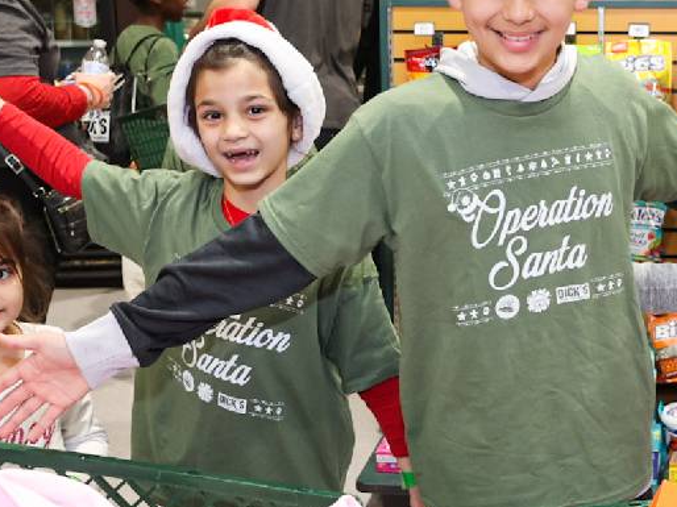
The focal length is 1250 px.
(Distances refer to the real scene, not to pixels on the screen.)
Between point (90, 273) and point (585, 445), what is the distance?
4.92 metres

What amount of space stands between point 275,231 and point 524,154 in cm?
33

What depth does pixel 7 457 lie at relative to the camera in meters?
1.54

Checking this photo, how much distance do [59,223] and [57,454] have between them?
192 cm

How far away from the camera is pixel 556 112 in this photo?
161 centimetres

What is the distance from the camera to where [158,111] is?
5002 millimetres

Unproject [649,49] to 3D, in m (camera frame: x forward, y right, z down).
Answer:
(3.10, 0.78, -0.51)

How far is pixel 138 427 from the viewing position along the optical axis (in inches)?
81.6

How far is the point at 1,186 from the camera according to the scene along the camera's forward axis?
127 inches

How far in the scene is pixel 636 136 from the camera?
1.67 metres

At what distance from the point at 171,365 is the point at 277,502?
2.04 feet

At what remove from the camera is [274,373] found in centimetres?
190

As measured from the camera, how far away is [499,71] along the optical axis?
1.60m

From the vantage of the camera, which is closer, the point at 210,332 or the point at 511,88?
the point at 511,88

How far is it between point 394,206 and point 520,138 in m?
0.18

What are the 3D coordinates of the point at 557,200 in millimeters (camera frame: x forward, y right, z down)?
(1587, 280, -68)

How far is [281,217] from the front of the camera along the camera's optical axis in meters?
1.55

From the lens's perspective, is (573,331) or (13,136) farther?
(13,136)

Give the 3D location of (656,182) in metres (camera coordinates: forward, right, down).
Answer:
(1.73, 0.45, -0.10)

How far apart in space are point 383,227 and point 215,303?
0.24 meters
